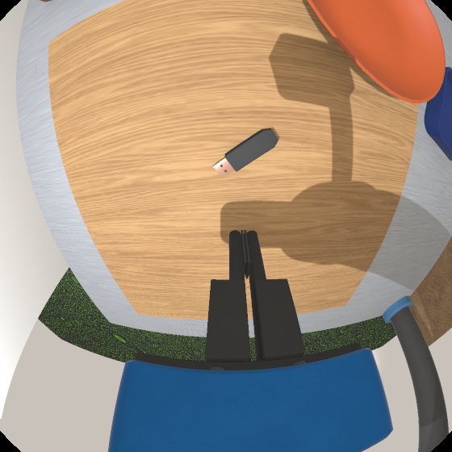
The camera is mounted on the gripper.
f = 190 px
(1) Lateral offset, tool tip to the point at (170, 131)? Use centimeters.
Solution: left by 5.6 cm
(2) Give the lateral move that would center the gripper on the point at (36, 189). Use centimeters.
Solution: left by 25.2 cm
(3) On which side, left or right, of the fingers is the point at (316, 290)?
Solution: right
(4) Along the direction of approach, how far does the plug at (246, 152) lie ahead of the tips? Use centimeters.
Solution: 1.3 cm
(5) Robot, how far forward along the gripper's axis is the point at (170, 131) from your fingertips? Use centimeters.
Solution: 2.3 cm
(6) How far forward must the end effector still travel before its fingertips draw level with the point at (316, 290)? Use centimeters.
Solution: 2.4 cm
